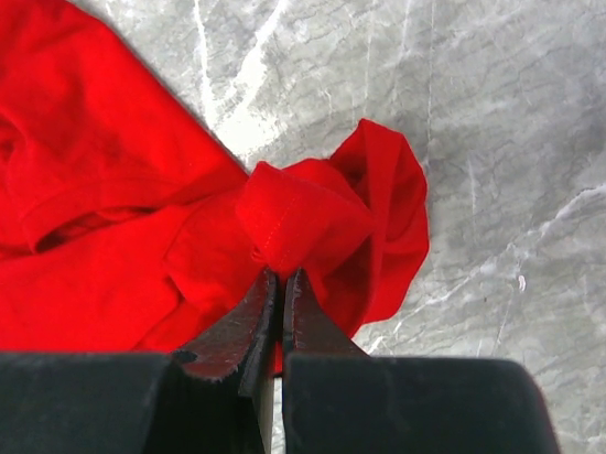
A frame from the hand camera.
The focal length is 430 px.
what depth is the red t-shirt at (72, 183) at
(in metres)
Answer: 0.240 metres
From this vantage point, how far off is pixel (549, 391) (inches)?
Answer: 9.8 inches
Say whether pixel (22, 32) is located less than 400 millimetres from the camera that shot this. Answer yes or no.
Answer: yes
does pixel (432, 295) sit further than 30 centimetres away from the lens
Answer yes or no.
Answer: no
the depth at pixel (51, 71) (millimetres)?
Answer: 237 millimetres
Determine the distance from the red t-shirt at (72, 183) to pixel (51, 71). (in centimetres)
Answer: 6.3 centimetres
